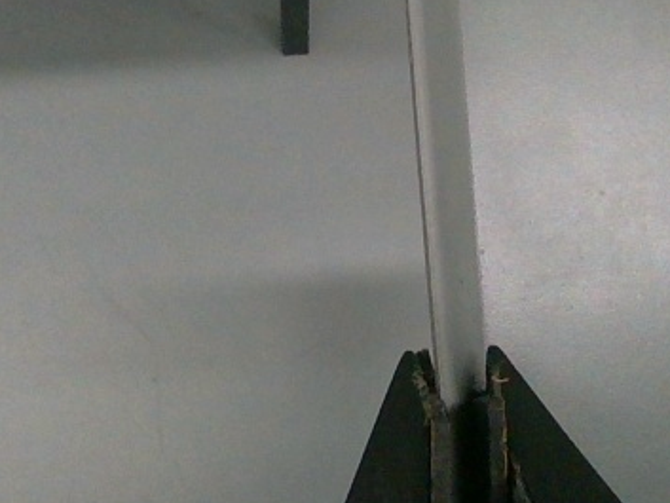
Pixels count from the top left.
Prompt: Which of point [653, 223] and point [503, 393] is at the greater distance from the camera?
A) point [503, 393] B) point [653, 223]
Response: B) point [653, 223]

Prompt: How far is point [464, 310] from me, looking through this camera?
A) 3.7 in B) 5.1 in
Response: A) 3.7 in

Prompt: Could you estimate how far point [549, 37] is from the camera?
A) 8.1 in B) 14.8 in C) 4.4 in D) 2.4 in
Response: C) 4.4 in

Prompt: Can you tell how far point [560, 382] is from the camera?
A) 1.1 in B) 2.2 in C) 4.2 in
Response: C) 4.2 in

